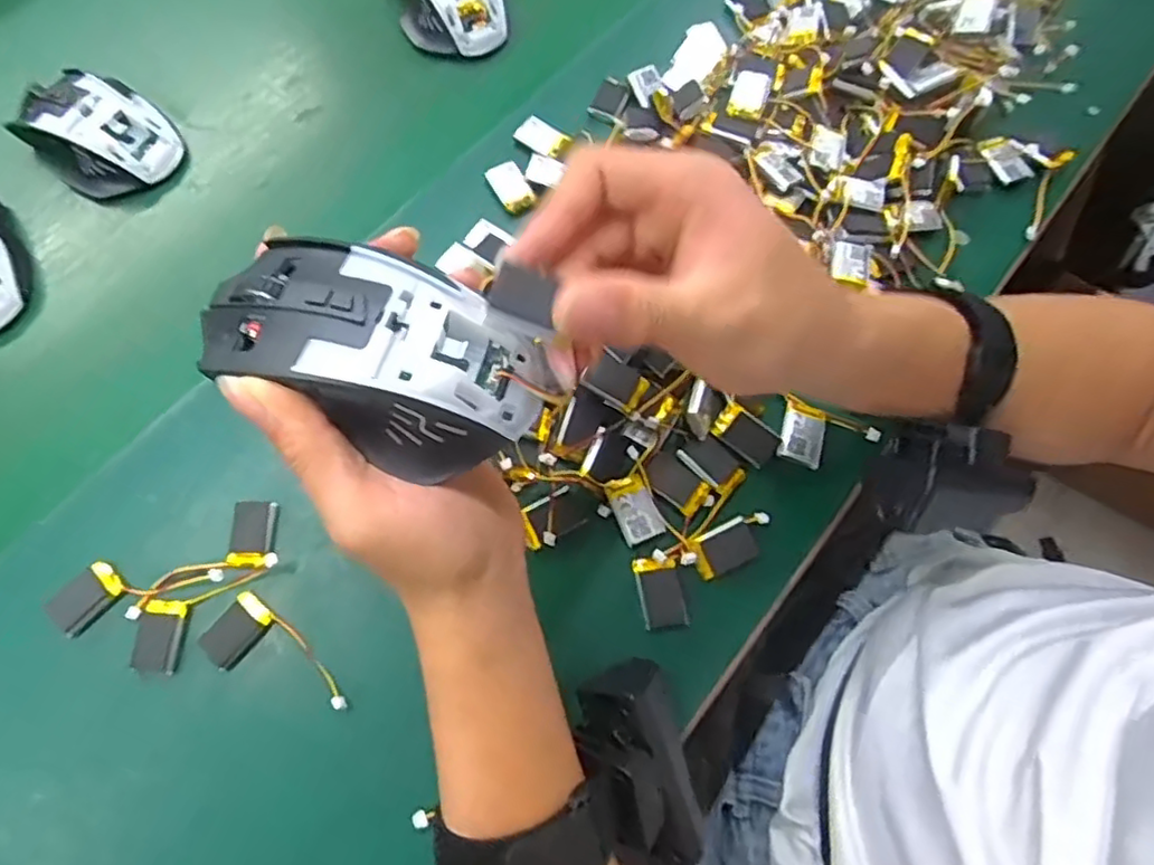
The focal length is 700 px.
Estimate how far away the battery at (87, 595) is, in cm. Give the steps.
Edges: (55, 625), (118, 570)
Physical size ~ 4.0 cm
Apparent size = sqrt((118 - 55)**2 + (625 - 570)**2) = 84 px
Distance from the camera = focal length * physical size / apparent size = 700 * 4.0 / 84 = 33.3 cm
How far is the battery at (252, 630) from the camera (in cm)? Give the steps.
Edges: (227, 608), (346, 710)
Physical size ~ 7.3 cm
Apparent size = sqrt((346 - 227)**2 + (710 - 608)**2) = 157 px
Distance from the camera = focal length * physical size / apparent size = 700 * 7.3 / 157 = 32.5 cm
